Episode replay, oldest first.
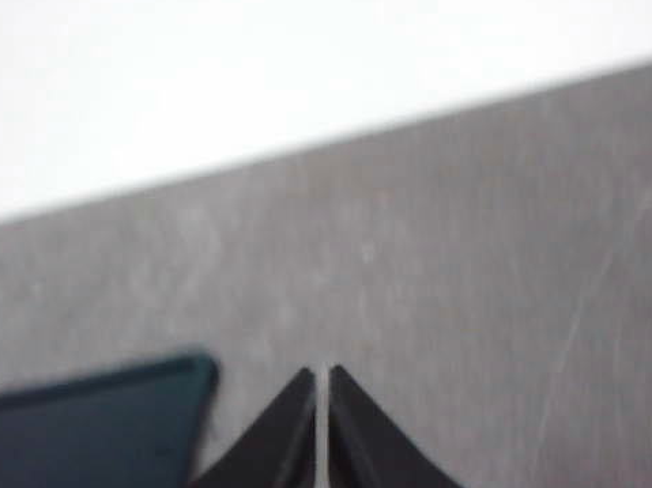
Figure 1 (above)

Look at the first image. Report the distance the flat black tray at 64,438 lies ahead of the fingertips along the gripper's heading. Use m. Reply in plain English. It's 0.221 m.
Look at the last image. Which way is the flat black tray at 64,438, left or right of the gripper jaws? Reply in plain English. The flat black tray at 64,438? left.
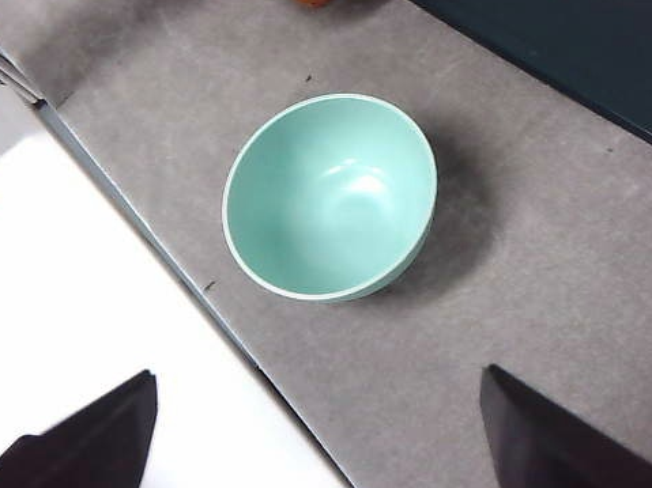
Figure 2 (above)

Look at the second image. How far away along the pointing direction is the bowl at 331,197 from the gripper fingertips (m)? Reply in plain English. Around 0.259 m to go.
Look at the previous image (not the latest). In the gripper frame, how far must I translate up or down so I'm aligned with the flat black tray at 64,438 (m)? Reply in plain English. Moving 0.192 m down aligns it.
